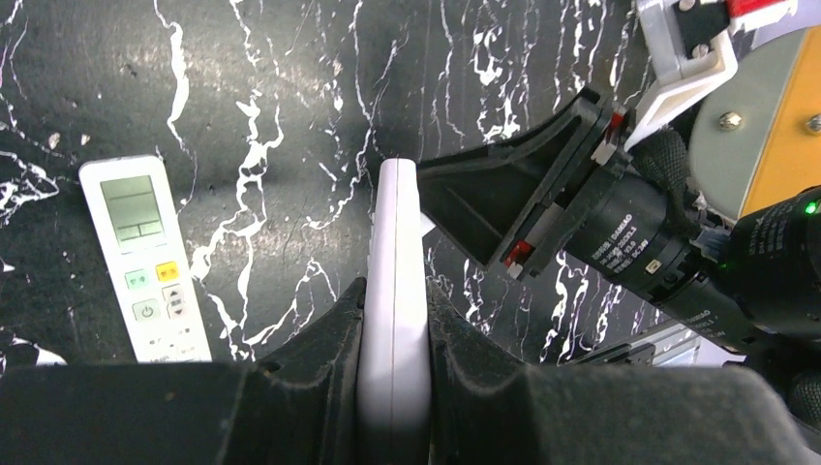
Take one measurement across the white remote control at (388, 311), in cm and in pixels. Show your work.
Physical size ≈ 1.6 cm
Endpoints: (364, 311), (427, 311)
Apparent size = 427 − 364 = 63 px
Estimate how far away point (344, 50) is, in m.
0.266
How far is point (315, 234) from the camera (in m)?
0.286
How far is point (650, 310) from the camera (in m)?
0.623
